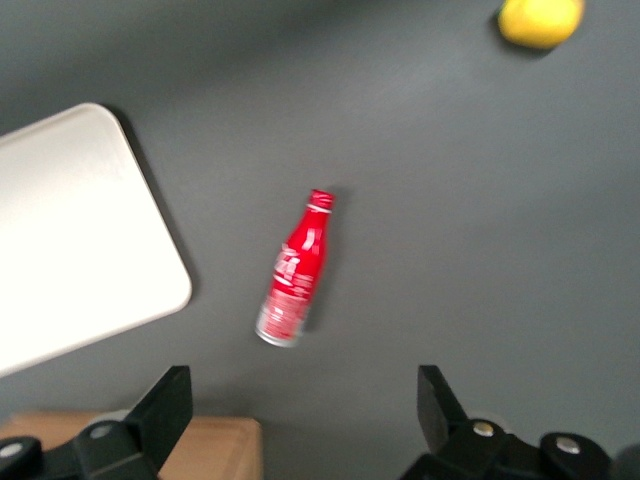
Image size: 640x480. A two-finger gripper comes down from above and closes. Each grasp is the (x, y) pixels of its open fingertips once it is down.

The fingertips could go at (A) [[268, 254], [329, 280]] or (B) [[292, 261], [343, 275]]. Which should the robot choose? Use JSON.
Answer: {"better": "A", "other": "finger_hits_object"}

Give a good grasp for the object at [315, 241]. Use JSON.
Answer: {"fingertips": [[271, 257], [328, 275]]}

